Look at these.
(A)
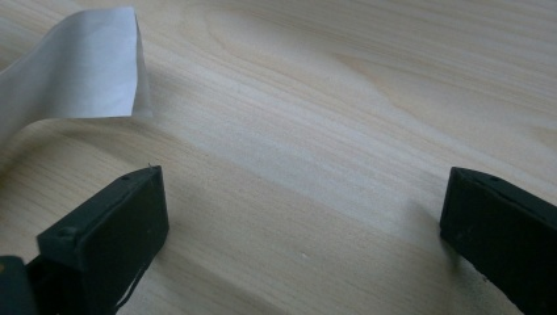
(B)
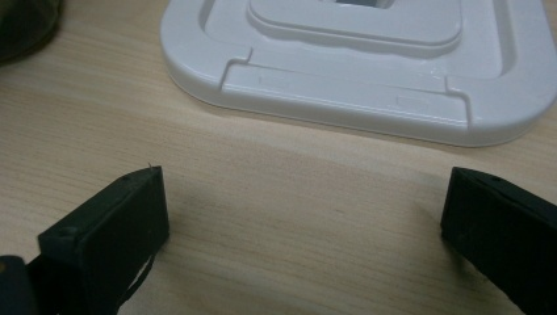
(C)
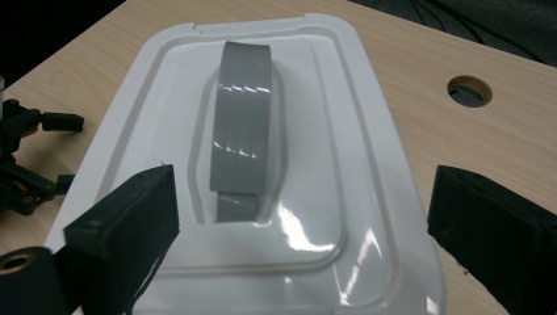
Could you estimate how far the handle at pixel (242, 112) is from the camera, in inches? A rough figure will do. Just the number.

6

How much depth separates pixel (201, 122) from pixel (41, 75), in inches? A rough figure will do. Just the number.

9

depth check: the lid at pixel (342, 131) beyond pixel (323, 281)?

yes

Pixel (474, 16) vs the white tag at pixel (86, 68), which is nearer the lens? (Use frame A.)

white tag at pixel (86, 68)

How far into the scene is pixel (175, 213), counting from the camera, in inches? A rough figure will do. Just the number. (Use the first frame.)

4

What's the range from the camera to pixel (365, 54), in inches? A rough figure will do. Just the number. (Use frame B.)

5

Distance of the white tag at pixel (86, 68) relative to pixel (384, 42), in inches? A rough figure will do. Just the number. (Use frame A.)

5

